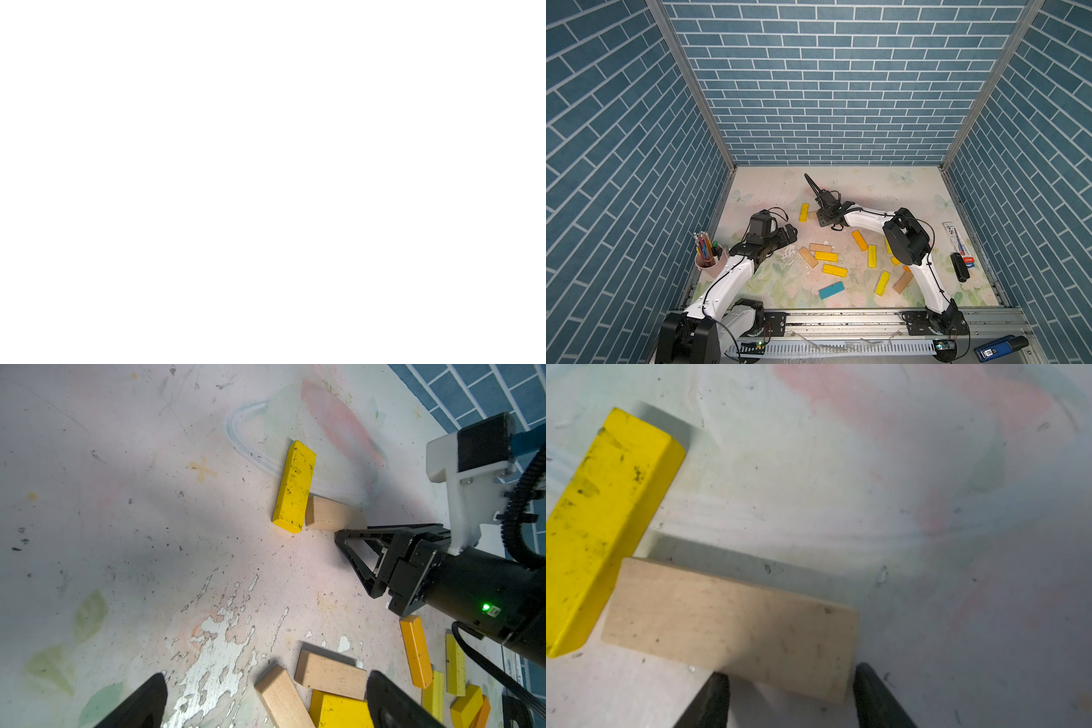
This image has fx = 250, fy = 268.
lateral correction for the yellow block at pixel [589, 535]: left: 7.8 centimeters
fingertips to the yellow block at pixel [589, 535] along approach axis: 2.4 centimeters
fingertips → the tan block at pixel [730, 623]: 3.0 centimeters
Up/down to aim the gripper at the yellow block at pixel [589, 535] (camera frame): up
